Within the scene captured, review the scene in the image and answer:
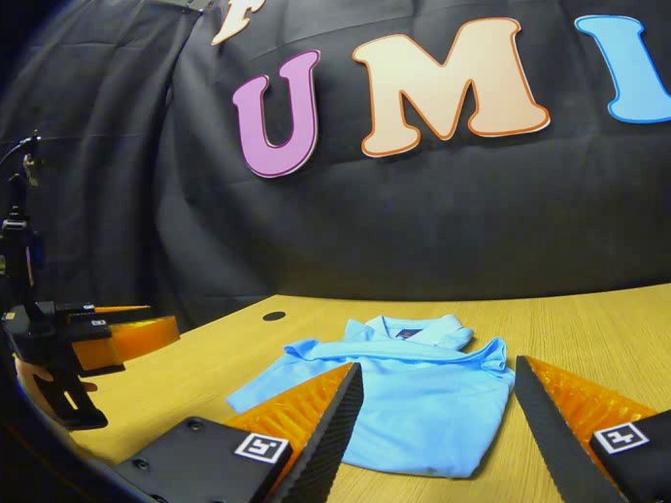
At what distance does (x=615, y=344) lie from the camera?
0.26 m

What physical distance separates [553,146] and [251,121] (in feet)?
2.21

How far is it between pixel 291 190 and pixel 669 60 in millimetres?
880

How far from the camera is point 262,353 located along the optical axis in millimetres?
507

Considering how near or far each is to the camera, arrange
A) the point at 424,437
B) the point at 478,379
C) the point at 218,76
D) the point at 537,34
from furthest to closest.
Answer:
the point at 218,76
the point at 537,34
the point at 478,379
the point at 424,437

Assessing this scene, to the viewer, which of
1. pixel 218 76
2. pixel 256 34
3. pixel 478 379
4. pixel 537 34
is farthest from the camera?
pixel 218 76

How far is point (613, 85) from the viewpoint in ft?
0.97

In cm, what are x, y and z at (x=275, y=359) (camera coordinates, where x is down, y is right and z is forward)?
(19.8, -11.1, 48.0)

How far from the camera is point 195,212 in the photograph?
87.9 cm

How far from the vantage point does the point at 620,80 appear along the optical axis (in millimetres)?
281

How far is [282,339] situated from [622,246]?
2.166ft

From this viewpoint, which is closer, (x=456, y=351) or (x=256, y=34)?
(x=456, y=351)

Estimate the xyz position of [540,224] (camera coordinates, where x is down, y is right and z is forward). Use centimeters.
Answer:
(-5.0, 35.0, 44.9)

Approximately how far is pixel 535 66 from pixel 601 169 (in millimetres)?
249

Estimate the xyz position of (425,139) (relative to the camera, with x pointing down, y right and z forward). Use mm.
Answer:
(-234, 155, 516)

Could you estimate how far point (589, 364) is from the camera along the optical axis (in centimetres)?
24.9

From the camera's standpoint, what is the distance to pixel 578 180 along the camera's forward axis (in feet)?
1.27

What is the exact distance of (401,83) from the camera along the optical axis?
51.2cm

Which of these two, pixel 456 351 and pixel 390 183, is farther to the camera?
pixel 390 183

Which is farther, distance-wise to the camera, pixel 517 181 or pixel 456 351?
pixel 517 181

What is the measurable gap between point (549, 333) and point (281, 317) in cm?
53.7

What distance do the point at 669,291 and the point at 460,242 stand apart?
1.397 feet

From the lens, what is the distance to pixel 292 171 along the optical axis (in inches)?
26.53
